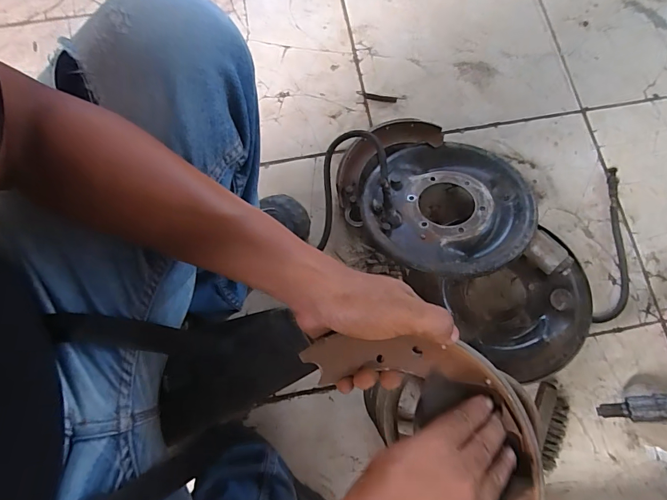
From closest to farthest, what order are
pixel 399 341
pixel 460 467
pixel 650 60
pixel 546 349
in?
pixel 460 467 < pixel 399 341 < pixel 546 349 < pixel 650 60

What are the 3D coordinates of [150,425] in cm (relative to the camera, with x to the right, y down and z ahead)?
(-17.4, 16.7, 38.4)

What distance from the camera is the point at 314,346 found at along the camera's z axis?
0.301 m

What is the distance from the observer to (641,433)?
0.575 m

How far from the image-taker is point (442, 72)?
2.542ft

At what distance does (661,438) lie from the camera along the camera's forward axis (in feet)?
1.835

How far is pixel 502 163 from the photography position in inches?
26.19

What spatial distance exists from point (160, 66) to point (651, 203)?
2.589ft

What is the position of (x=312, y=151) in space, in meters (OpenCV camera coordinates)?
(-0.038, -0.185, 0.743)

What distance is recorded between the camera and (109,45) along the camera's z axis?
0.286 metres

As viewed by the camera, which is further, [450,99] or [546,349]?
[450,99]

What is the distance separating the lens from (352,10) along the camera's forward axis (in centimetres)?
81.6

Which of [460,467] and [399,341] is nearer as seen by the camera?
[460,467]

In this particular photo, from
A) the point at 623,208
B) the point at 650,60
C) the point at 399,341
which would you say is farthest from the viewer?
the point at 650,60

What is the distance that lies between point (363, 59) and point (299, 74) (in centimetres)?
13.0

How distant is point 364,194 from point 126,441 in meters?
0.472

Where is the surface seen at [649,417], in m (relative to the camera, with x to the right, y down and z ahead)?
(0.327, 0.173, 0.399)

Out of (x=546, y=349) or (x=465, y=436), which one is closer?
(x=465, y=436)

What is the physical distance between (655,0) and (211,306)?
1028 mm

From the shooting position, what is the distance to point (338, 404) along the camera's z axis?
0.633 meters

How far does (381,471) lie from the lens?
24.2cm

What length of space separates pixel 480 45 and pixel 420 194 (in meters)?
0.344

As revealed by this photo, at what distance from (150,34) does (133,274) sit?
0.618 feet
